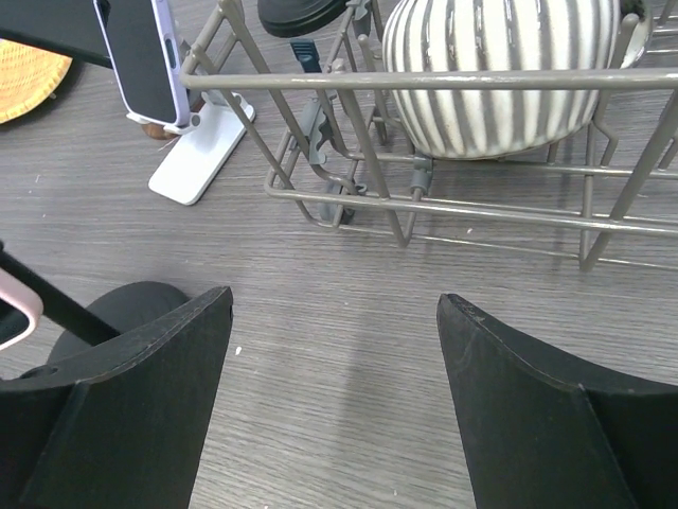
Query: Going sideways, which direction moves the gripper away from the phone at (138, 27): right or left?
(A) right
(B) left
Result: A
Query: Which way, closer to the camera or farther from it, must the phone at (138, 27) be carried to arrive at the striped bowl at (431, 36)?
(A) closer
(B) farther
Result: A
Query: Looking at the picture, is the striped bowl at (431, 36) to the right or to the left of the fingertips?
(A) left
(B) right
Result: B
